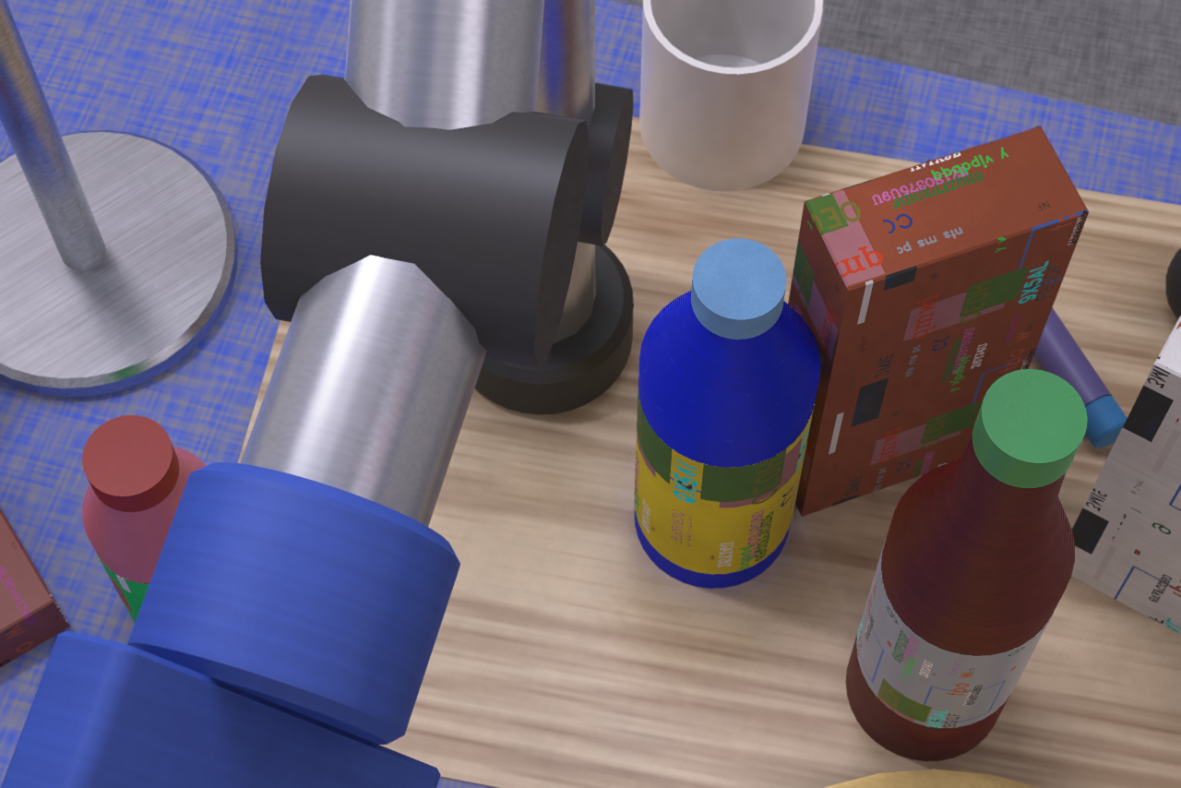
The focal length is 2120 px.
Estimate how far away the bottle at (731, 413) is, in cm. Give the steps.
True span ≈ 6.0 cm
Edge pixels: (637, 409), (811, 417)
Span in the image = √((811 − 637)² + (417 − 409)²) = 174 px
Distance from the camera = focal length × true span / span in the image = 2120 × 6.0 / 174 = 73.1 cm
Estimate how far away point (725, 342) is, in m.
0.687
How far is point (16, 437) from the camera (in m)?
0.860
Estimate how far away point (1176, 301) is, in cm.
85.6
